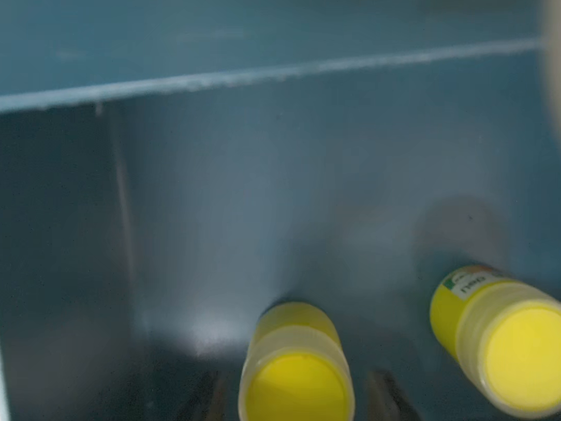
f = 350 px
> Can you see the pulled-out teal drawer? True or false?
True.
